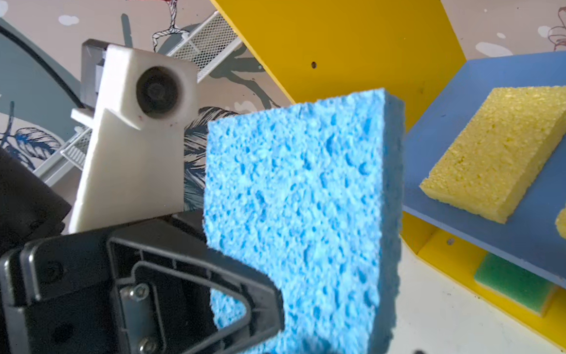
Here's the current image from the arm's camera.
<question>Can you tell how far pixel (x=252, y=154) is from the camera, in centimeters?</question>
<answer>12.9</answer>
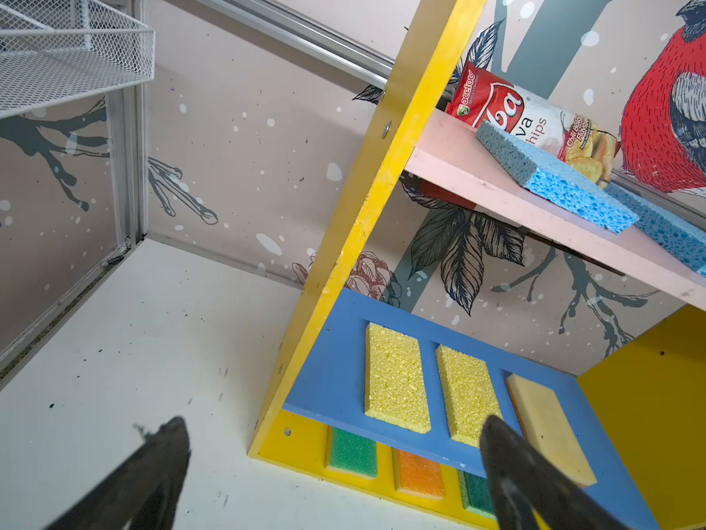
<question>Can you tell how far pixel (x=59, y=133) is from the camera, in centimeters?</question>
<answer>36.8</answer>
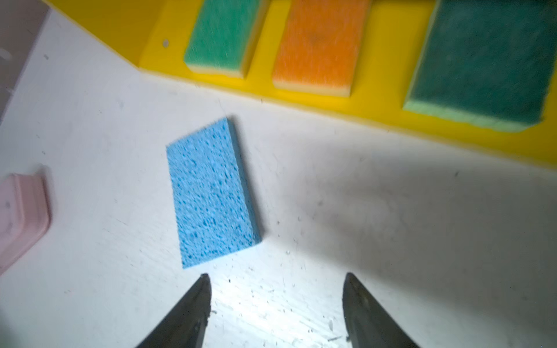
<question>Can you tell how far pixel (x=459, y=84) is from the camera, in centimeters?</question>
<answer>13.3</answer>
